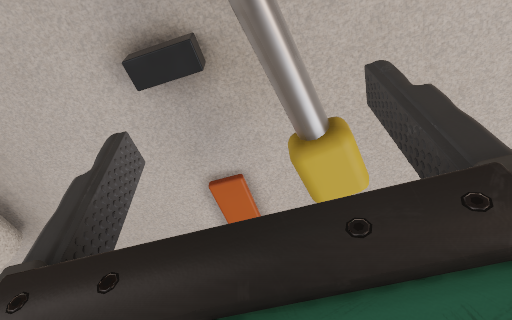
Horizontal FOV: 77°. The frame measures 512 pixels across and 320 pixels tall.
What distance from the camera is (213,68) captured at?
0.420m

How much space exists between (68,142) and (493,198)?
53.7 cm

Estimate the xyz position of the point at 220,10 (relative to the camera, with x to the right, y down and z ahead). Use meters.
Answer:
(-0.042, -0.175, 0.378)

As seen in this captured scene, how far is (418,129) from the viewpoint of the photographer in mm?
98

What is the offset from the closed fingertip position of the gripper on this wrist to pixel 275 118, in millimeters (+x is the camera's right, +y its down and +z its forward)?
(33, -40, 314)

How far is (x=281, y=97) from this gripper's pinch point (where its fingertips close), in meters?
0.164

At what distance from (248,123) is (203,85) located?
8.4 centimetres

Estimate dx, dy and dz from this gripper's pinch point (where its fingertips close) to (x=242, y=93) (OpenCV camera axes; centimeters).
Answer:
(-1.4, -7.1, 29.0)

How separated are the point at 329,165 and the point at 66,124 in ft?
1.240

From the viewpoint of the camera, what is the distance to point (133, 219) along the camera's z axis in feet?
1.921

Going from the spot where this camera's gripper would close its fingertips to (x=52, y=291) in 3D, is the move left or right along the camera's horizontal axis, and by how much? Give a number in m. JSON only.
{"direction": "left", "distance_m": 0.038}

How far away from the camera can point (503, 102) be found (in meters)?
0.456

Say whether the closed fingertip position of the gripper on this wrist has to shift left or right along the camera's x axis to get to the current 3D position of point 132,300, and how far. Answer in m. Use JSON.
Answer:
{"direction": "left", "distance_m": 0.018}

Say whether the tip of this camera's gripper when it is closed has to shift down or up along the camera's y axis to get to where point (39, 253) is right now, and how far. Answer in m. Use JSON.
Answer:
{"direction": "down", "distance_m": 0.048}

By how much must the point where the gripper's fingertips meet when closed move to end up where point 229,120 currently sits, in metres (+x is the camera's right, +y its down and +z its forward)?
(-0.034, -0.037, 0.315)

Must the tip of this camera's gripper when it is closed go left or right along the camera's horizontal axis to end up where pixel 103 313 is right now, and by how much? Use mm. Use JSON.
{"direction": "left", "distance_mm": 24}

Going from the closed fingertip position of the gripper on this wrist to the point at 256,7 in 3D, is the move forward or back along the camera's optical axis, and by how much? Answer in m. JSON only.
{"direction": "forward", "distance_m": 0.103}

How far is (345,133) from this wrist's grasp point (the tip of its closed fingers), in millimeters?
193

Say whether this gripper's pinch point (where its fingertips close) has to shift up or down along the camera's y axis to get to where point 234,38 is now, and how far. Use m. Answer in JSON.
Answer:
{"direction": "up", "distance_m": 0.129}

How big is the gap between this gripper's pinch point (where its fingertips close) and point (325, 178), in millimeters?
213
